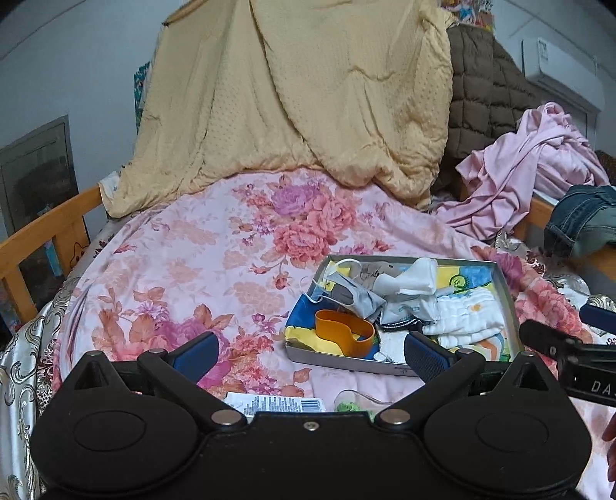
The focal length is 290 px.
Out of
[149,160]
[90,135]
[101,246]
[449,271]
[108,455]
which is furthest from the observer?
[90,135]

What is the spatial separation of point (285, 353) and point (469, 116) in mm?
797

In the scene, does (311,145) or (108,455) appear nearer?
(108,455)

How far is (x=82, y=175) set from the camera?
43.84 inches

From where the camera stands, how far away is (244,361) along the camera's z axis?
0.375 meters

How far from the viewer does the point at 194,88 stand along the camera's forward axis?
0.889 metres

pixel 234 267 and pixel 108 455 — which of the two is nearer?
pixel 108 455

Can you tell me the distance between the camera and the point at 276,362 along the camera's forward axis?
1.275ft

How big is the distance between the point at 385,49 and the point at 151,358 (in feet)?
3.900

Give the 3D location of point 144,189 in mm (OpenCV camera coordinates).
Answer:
(-497, -228, 734)

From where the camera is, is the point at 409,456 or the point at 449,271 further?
the point at 449,271

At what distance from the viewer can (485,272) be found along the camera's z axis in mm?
477

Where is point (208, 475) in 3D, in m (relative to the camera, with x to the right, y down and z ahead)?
(-0.019, 0.039, 0.041)

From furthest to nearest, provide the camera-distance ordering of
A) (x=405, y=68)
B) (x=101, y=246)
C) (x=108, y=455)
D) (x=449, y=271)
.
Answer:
(x=405, y=68), (x=101, y=246), (x=449, y=271), (x=108, y=455)

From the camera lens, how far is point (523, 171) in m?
0.506

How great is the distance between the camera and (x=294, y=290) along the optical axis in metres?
0.527

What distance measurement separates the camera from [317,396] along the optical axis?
1.118ft

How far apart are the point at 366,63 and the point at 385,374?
1041mm

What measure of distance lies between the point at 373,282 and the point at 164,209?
1.749 ft

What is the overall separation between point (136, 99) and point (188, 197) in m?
0.785

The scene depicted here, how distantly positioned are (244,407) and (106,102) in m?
1.503

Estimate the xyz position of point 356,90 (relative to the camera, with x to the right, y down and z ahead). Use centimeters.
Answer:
(16.2, -63.1, 89.2)

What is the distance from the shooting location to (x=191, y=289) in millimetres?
485
